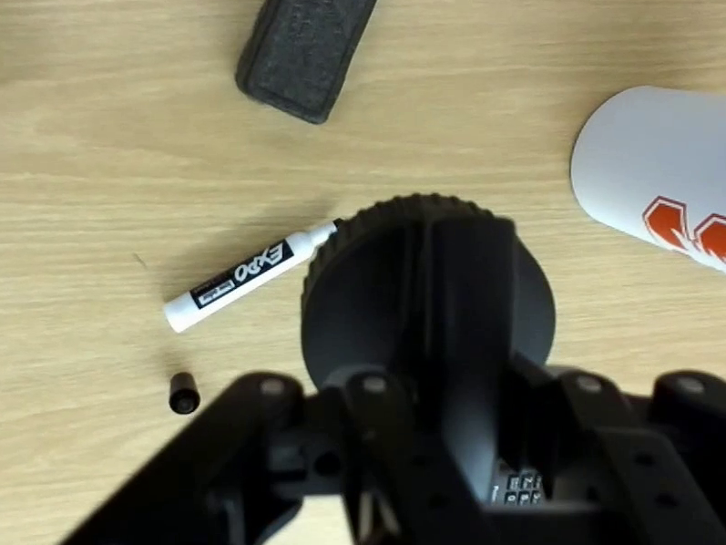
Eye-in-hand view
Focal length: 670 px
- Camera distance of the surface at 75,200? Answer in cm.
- Close to 35.7 cm.
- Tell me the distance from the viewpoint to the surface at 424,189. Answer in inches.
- 16.6 in or so.
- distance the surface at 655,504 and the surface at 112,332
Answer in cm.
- Just about 35.1 cm.
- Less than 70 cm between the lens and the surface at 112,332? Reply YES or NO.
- YES.
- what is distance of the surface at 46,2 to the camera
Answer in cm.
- 32.4 cm or so.
